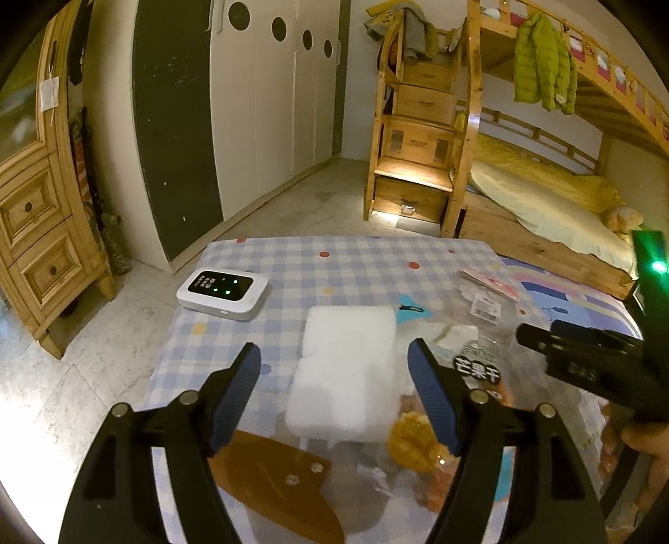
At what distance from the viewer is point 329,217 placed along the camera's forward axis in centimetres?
135.7

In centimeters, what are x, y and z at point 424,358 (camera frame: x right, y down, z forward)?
(3.6, 3.0, 9.4)

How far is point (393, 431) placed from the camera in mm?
117

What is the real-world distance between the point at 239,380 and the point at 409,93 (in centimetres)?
195.7

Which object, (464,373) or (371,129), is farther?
(371,129)

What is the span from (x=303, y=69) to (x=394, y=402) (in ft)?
6.189

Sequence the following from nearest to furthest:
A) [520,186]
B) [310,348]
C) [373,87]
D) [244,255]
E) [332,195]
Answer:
[310,348]
[244,255]
[520,186]
[332,195]
[373,87]

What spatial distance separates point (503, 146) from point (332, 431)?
251.1cm

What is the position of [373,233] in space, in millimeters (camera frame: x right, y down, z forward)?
(199, -247, 1251)

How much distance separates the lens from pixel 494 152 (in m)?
1.582

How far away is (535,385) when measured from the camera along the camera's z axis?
0.578 ft

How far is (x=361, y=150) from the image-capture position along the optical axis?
2379mm

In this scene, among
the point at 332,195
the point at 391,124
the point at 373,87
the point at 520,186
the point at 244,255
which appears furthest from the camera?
the point at 373,87

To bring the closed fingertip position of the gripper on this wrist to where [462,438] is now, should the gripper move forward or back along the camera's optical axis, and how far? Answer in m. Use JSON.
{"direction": "back", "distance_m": 0.073}

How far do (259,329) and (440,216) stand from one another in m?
1.341

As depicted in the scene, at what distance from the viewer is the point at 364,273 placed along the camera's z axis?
0.300 m

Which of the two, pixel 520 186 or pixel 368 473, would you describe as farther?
pixel 520 186

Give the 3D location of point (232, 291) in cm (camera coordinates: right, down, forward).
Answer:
(-9.9, 0.8, 24.1)

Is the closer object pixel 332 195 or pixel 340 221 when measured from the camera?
pixel 340 221

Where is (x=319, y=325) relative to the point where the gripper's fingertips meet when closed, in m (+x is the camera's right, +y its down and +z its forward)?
(-0.010, -0.004, 0.058)

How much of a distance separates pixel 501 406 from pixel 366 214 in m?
1.353

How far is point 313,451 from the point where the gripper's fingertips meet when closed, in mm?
80

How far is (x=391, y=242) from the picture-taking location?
0.357 metres

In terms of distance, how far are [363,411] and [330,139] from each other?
7.872 feet

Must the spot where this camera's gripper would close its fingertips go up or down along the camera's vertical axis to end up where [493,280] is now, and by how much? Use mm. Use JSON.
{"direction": "up", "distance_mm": 38}

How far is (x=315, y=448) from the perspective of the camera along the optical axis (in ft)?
0.484

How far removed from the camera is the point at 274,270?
0.972 feet
